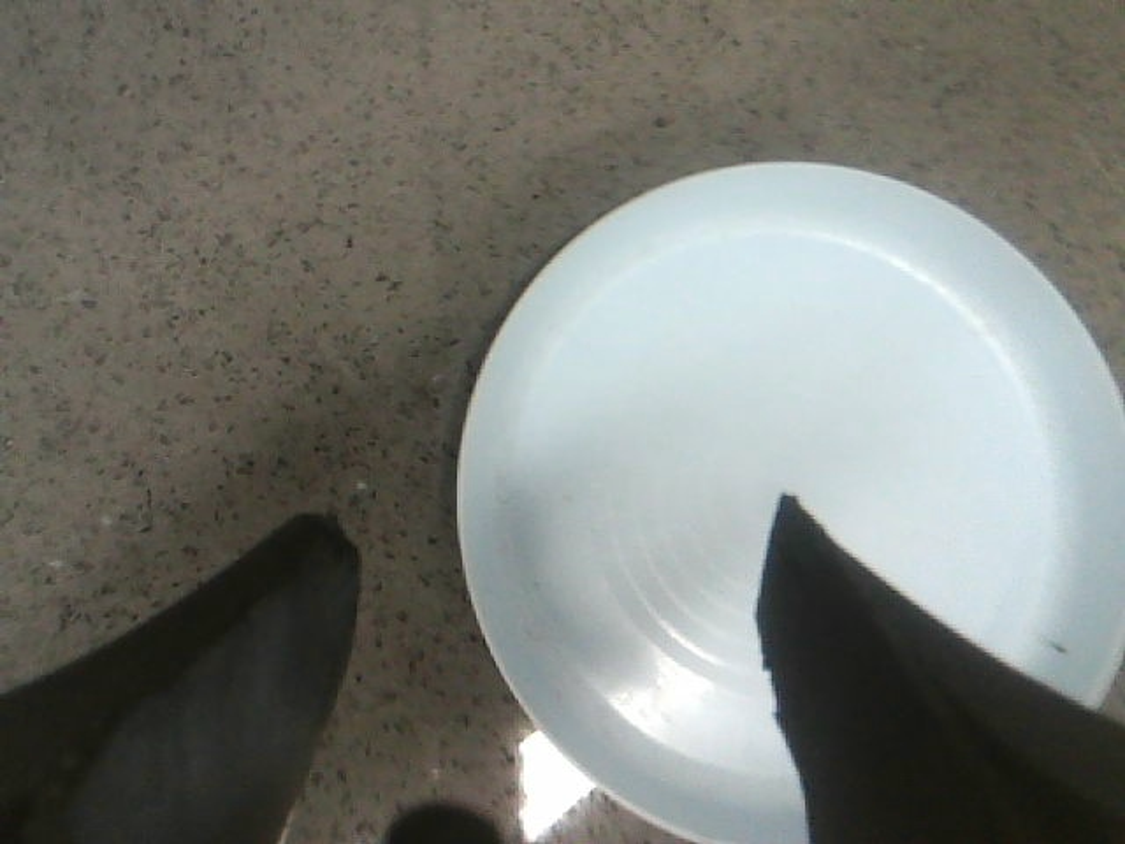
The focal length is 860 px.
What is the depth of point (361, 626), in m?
0.226
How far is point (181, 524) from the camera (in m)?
0.226
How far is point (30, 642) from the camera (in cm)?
21.7
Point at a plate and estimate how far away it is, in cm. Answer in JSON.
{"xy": [814, 333], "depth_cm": 25.3}
